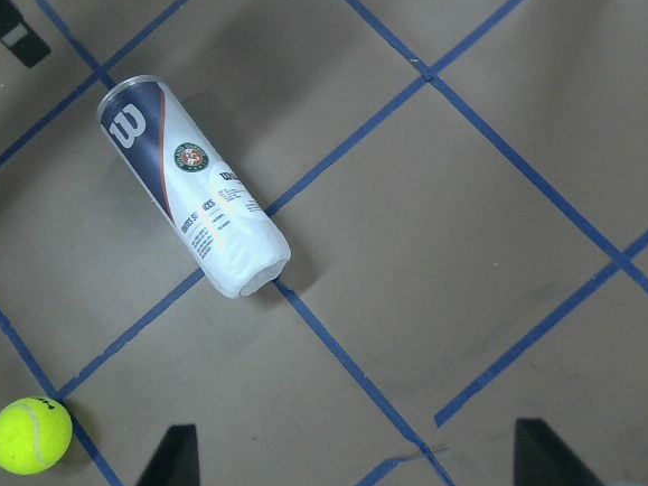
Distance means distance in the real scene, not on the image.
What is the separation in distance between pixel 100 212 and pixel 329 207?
23.4 centimetres

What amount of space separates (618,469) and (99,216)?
1.723 feet

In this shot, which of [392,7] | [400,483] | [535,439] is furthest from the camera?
[392,7]

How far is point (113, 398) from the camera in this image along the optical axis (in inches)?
19.35

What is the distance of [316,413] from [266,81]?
324 mm

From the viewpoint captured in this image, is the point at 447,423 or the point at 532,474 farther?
the point at 447,423

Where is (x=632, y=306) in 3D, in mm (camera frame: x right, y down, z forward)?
(264, 54, 448)

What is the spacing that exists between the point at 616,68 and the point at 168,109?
1.334ft

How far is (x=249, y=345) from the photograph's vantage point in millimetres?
484

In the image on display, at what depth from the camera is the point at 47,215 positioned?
0.529 m

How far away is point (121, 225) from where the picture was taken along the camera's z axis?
517 mm

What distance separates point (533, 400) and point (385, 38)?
36.1 cm

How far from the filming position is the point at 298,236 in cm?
49.3

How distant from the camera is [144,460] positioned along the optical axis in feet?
1.572

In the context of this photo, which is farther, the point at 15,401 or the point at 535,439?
the point at 15,401

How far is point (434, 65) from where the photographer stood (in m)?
0.501

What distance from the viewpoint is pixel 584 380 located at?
17.49 inches

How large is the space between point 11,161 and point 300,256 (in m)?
0.328

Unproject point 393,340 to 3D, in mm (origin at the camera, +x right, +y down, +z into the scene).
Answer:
(62, 88, 468)

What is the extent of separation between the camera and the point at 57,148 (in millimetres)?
539

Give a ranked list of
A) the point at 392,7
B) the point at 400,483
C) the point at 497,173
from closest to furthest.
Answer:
1. the point at 400,483
2. the point at 497,173
3. the point at 392,7

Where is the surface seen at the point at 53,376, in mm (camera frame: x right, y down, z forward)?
(-265, 131, 502)

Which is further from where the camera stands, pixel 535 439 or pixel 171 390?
pixel 171 390
